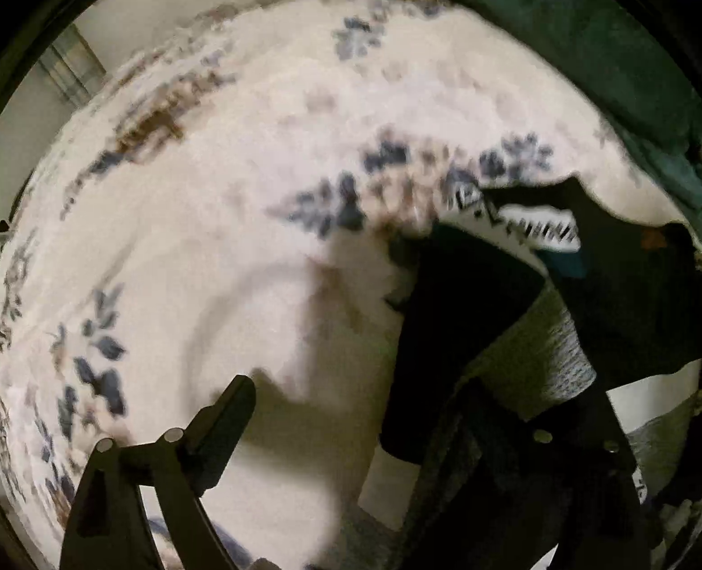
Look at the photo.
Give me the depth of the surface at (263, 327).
approximately 0.111 metres
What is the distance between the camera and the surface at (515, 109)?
approximately 0.167 metres
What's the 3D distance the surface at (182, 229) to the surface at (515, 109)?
approximately 0.263 metres
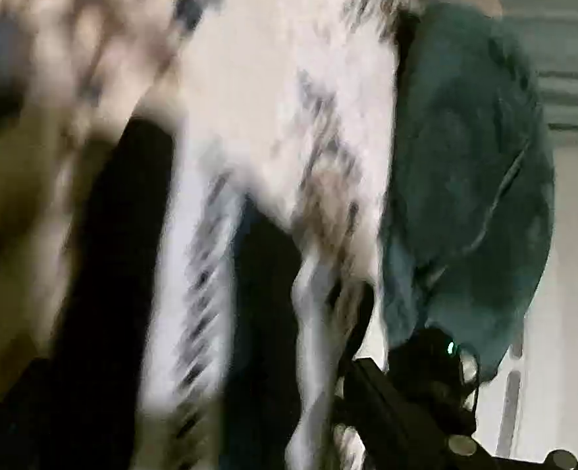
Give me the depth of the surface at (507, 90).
approximately 0.685 metres
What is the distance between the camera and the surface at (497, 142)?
approximately 0.681 metres
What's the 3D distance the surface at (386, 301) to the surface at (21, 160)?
approximately 0.588 metres
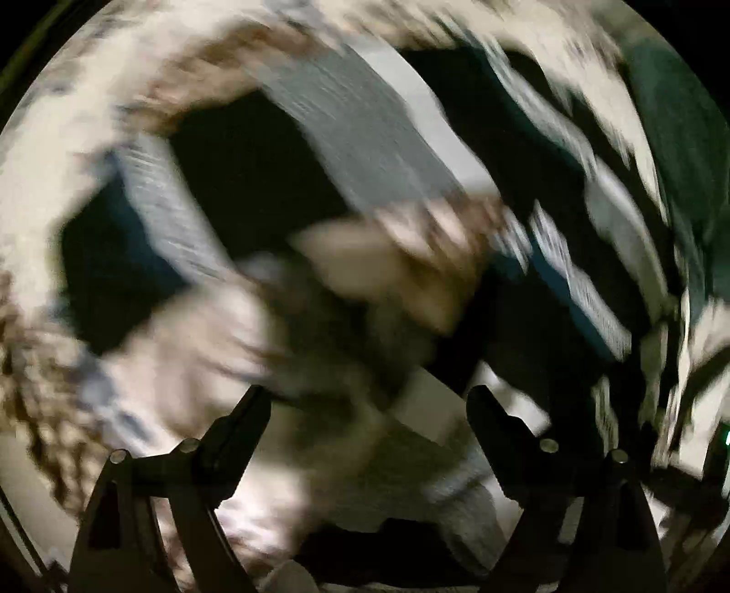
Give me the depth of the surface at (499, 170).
approximately 0.147 metres
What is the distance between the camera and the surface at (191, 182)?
approximately 0.105 metres
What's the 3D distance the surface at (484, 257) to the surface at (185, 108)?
approximately 0.195 metres
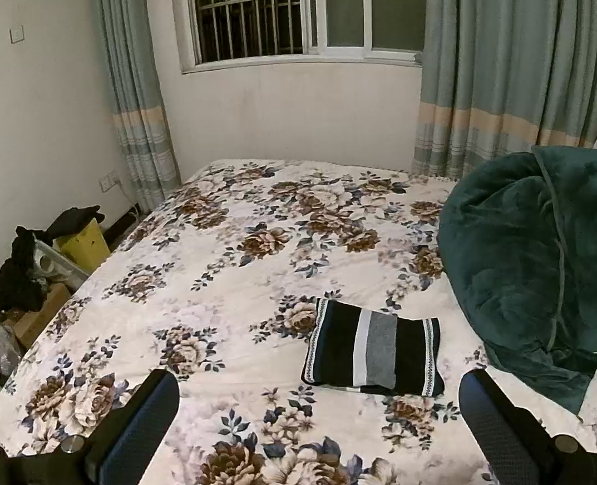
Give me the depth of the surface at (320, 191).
approximately 1.348 metres
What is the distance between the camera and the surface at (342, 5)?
approximately 1.371 metres
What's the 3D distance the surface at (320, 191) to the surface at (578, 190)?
approximately 0.945 metres
